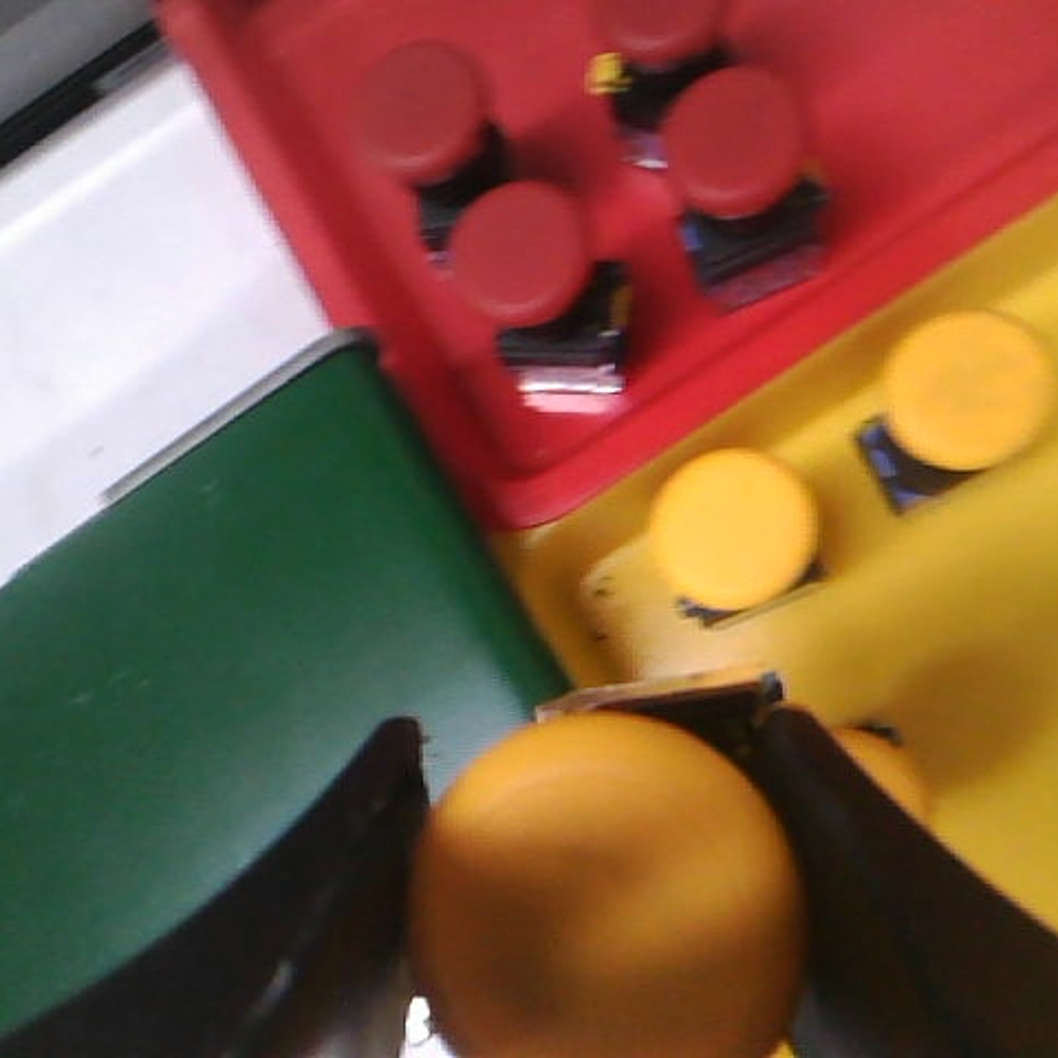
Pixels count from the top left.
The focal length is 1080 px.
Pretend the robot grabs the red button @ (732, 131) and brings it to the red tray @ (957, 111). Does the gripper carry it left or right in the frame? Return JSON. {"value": "right"}
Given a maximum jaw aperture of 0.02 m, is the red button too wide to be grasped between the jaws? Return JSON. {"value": true}
